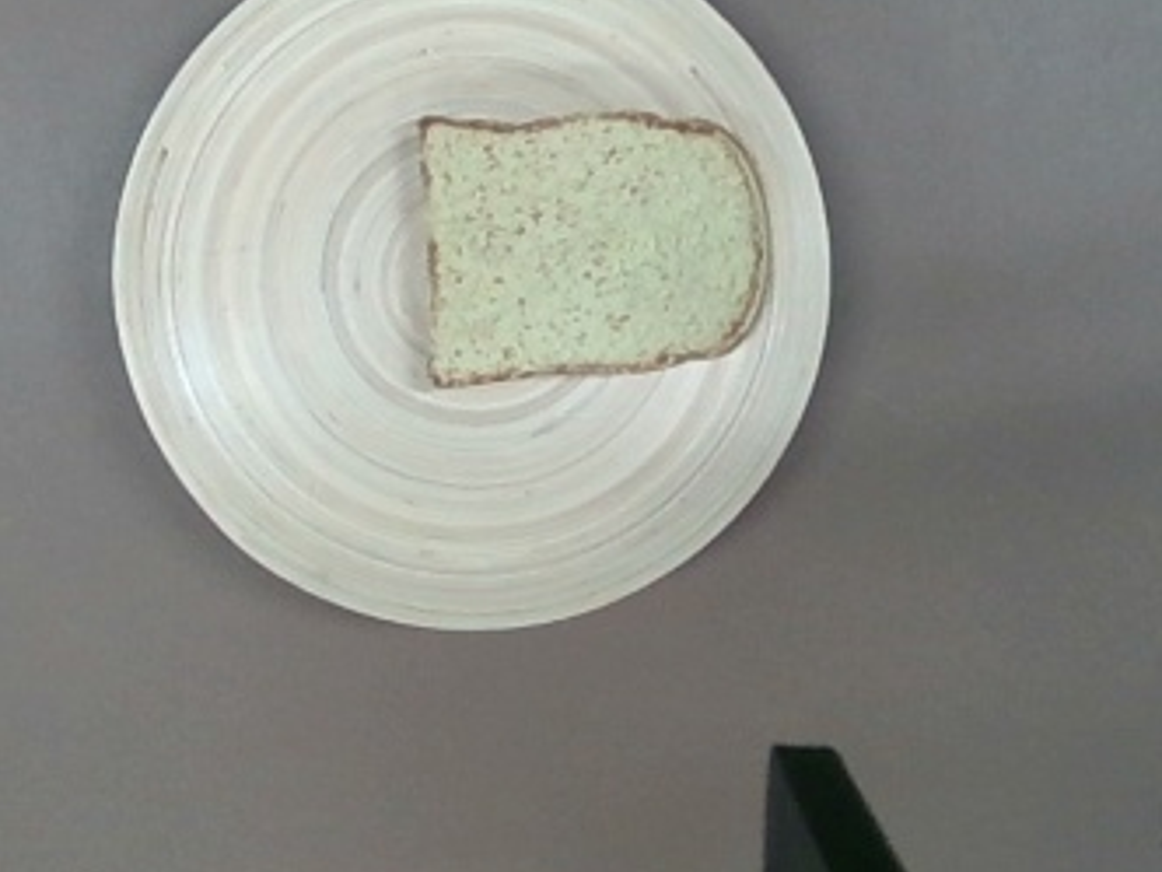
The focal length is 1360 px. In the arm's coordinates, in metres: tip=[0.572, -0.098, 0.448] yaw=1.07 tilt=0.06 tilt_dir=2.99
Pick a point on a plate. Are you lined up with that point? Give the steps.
Plate: pixel (530, 499)
Going straight down, the gripper lands at: (452, 424)
Error right in the image ≈ 0.034 m
Error up in the image ≈ -0.033 m
Image right, in the arm's axes = (cos(yaw), sin(yaw)) = (cos(1.07), sin(1.07)) = (0.480, 0.877)
Image up, in the arm's axes = (-sin(yaw), cos(yaw)) = (-0.877, 0.480)
Move = error right * image right + error up * image up = 0.034 * (0.480, 0.877) + (-0.033) * (-0.877, 0.480) = (0.045, 0.014) m
Target = tip + move = (0.572, -0.098) + (0.045, 0.014) = (0.617, -0.084) m
Length of the move = sqrt(0.045^2 + 0.014^2) = 0.047 m
Lined up (within 0.02 m)? 0.047 >= 0.02, so no
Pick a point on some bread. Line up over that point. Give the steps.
Bread: pixel (593, 243)
Going straight down, the gripper lands at: (452, 424)
Error right in the image ≈ 0.062 m
Error up in the image ≈ 0.078 m
Image right, in the arm's axes = (cos(yaw), sin(yaw)) = (cos(1.07), sin(1.07)) = (0.480, 0.877)
Image up, in the arm's axes = (-sin(yaw), cos(yaw)) = (-0.877, 0.480)
Move = error right * image right + error up * image up = 0.062 * (0.480, 0.877) + 0.078 * (-0.877, 0.480) = (-0.039, 0.092) m
Target = tip + move = (0.572, -0.098) + (-0.039, 0.092) = (0.533, -0.006) m
Length of the move = sqrt((-0.039)^2 + 0.092^2) = 0.100 m
Already lined up (within 0.02 m)? 0.100 >= 0.02, so no
